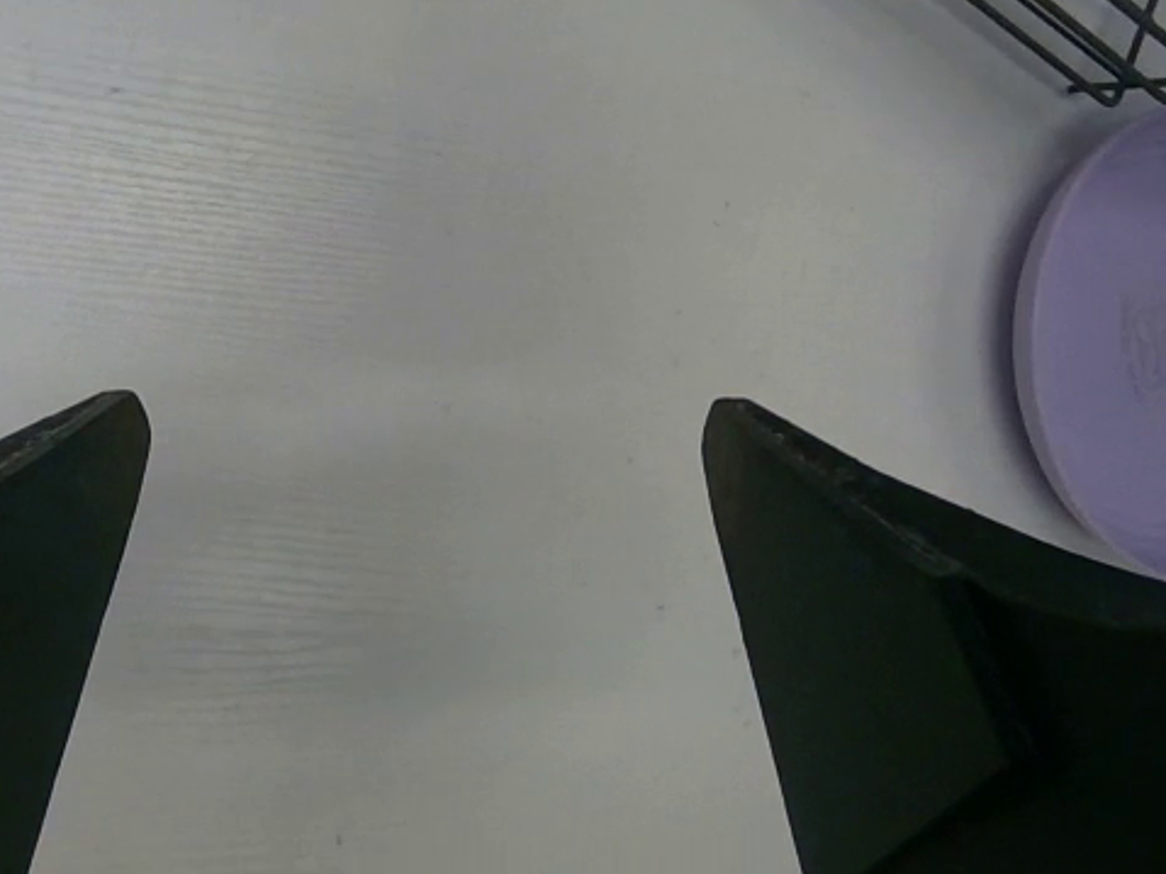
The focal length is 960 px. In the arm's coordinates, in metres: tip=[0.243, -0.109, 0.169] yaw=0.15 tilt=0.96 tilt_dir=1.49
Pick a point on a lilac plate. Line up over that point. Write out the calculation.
Lilac plate: pixel (1133, 295)
Going straight down, the gripper lands at: (286, 378)
Error right in the picture ≈ 0.350 m
Error up in the picture ≈ 0.031 m
Picture right, in the arm's axes = (cos(yaw), sin(yaw)) = (cos(0.15), sin(0.15)) = (0.989, 0.149)
Picture up, in the arm's axes = (-sin(yaw), cos(yaw)) = (-0.149, 0.989)
Move = error right × picture right + error up × picture up = 0.350 × (0.989, 0.149) + 0.031 × (-0.149, 0.989) = (0.342, 0.083) m
Goal = tip + move = (0.243, -0.109) + (0.342, 0.083) = (0.585, -0.026) m
Distance to move = √(0.342² + 0.083²) = 0.352 m
Already lined up (within 0.02 m)? 0.352 ≥ 0.02, so no
